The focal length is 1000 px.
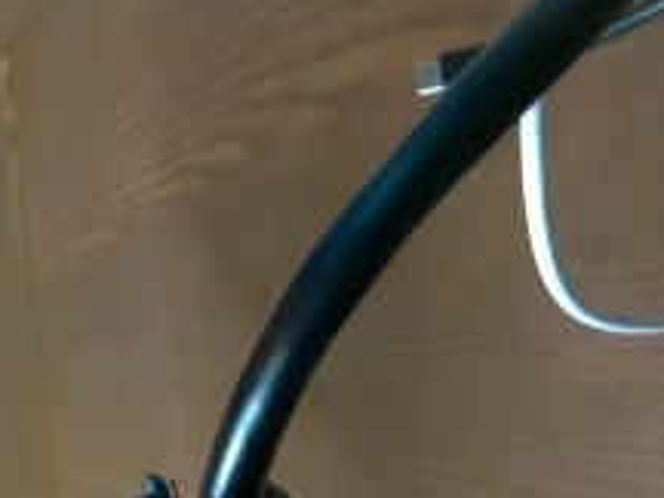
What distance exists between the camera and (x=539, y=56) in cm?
8.3

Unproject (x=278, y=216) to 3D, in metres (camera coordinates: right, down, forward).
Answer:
(-0.025, -0.014, 0.440)

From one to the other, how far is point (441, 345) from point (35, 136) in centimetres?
58.1

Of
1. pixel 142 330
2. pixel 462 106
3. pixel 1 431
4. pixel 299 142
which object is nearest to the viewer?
pixel 462 106

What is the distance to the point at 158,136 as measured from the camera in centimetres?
56.6

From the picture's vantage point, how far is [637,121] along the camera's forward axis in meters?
0.26

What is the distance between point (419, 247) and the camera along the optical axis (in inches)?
13.80

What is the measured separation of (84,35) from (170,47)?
17.6cm

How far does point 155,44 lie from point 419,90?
26.5cm

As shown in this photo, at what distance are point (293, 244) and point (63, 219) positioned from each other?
39.4cm

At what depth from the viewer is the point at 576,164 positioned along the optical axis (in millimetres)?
283

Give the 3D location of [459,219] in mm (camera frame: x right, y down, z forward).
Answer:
(40, -10, 330)

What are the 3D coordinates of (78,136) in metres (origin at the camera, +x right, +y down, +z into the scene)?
(-0.186, -0.082, 0.713)

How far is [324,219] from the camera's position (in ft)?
1.33

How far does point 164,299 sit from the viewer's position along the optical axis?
58.1 centimetres

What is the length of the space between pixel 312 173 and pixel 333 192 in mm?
18

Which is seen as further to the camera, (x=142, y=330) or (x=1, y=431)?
(x=1, y=431)

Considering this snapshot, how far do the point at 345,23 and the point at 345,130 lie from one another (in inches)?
1.58

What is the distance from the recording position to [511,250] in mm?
309

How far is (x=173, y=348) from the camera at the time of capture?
1.898 ft

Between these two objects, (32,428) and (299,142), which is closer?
(299,142)

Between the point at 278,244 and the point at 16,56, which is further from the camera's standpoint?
the point at 16,56

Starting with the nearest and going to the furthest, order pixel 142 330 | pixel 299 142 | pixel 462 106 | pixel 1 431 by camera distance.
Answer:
1. pixel 462 106
2. pixel 299 142
3. pixel 142 330
4. pixel 1 431
